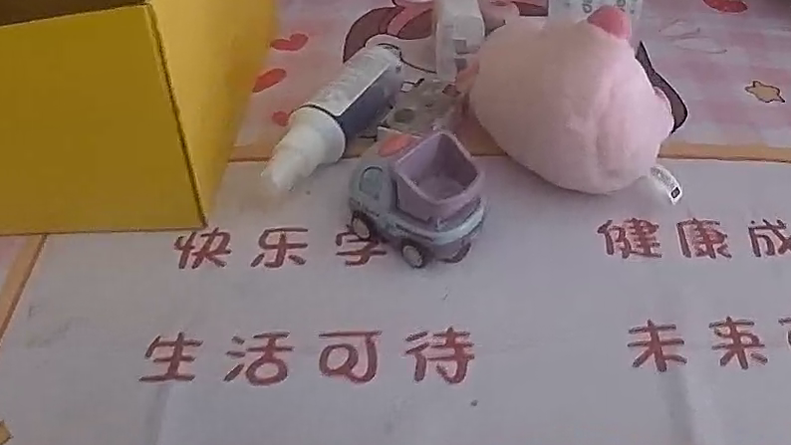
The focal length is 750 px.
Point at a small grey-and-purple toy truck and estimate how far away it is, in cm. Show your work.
Position in the image: (414, 189)
Opposite edges: (411, 138), (420, 266)
Span in the image = √((420 − 411)² + (266 − 138)²) = 128 px
Actual span ≈ 5.5 cm
Depth = focal length × actual span ÷ span in the image = 750 × 5.5 ÷ 128 = 32.2 cm
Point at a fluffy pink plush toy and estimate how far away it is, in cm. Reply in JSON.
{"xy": [564, 95], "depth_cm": 31.4}
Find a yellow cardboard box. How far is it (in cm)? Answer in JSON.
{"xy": [55, 68], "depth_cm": 26.9}
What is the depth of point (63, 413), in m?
0.269
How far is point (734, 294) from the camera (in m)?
0.320
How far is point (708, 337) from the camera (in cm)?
30.3
